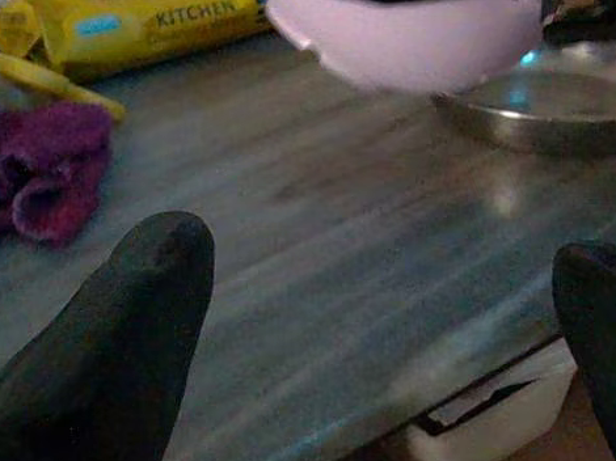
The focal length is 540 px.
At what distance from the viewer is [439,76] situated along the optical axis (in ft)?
0.606

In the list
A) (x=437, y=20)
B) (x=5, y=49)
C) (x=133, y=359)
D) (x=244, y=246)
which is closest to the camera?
(x=133, y=359)

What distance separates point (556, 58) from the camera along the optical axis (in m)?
0.313

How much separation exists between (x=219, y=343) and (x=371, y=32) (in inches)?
4.52

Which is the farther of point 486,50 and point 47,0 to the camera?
point 47,0

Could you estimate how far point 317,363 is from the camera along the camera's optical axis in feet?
0.552

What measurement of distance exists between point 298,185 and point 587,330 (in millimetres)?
182

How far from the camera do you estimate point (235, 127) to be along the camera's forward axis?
12.52 inches

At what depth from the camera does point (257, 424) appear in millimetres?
154

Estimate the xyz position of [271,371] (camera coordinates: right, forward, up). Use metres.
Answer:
(-0.011, 0.168, -0.044)

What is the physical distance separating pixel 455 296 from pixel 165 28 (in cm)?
31.2

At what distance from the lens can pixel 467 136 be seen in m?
0.271

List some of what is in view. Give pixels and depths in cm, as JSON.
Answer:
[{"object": "steel dish", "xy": [579, 100], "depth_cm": 28.3}, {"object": "lilac bowl", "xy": [406, 28], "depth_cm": 16.5}]

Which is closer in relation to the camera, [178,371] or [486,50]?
[178,371]

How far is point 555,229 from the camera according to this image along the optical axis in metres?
0.205

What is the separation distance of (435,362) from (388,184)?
4.07 inches

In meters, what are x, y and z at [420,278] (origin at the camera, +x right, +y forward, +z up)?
(0.041, 0.193, -0.018)

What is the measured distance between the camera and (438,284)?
0.620ft
